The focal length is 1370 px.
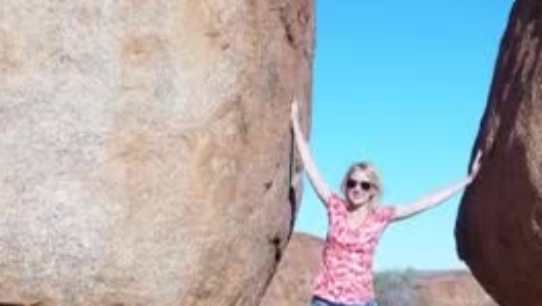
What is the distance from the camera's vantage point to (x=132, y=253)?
4.41 metres

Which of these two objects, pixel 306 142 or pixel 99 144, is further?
pixel 306 142

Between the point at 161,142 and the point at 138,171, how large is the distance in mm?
118

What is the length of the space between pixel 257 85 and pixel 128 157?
23.1 inches

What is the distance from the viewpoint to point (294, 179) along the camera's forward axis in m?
5.34

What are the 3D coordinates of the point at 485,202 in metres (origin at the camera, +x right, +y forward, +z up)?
(0.79, 4.99, -0.18)

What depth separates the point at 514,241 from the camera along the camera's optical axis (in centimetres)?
476

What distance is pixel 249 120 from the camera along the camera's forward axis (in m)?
4.73

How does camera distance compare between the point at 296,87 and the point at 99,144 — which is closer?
the point at 99,144

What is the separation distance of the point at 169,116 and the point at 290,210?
989mm

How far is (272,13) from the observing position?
491 centimetres

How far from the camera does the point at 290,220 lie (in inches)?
211

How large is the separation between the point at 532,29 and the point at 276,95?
3.19 ft

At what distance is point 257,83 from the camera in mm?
4763

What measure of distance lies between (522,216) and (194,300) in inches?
45.3

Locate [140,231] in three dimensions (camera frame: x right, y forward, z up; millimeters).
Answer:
(-415, 4424, -249)

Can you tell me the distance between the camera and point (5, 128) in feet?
14.3

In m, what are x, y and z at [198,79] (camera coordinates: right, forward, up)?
(-0.24, 4.54, 0.24)

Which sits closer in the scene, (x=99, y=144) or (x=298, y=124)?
(x=99, y=144)

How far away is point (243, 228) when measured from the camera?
15.4ft

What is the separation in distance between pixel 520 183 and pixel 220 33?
1.14 m
